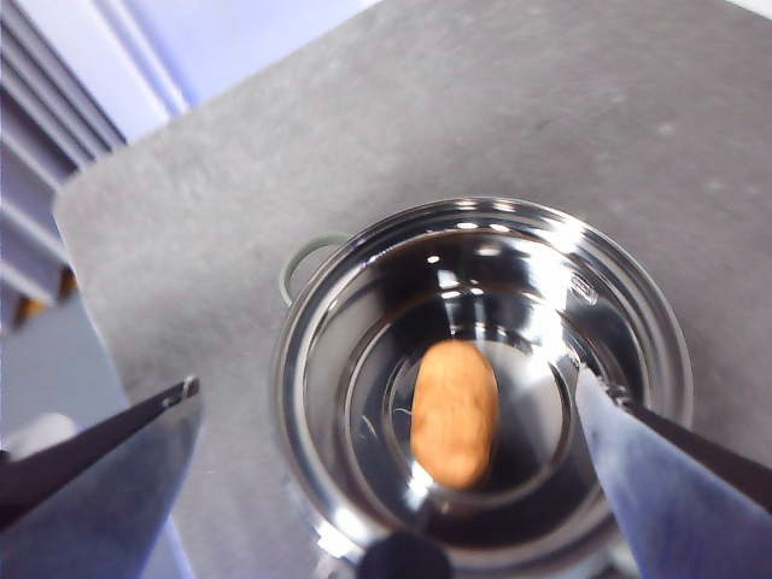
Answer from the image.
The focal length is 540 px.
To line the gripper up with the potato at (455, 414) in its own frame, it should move 37 millimeters right and 120 millimeters down.
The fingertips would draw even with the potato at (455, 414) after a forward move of 166 millimeters.
